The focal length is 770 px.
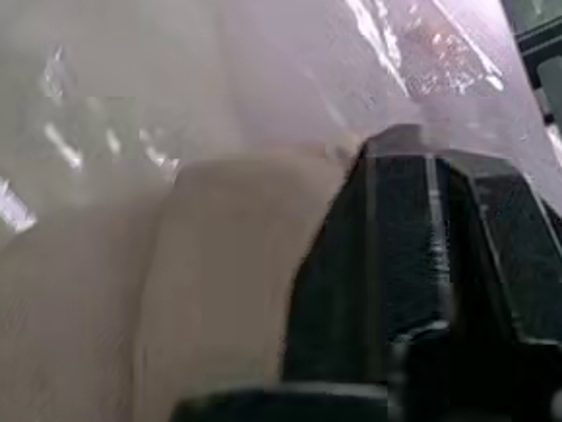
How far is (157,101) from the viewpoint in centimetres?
20.1

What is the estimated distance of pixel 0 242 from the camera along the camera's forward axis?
15.2 centimetres

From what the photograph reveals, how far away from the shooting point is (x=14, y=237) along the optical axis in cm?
15.5

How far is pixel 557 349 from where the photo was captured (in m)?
0.06

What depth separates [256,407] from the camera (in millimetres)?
60

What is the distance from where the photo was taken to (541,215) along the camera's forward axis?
74mm
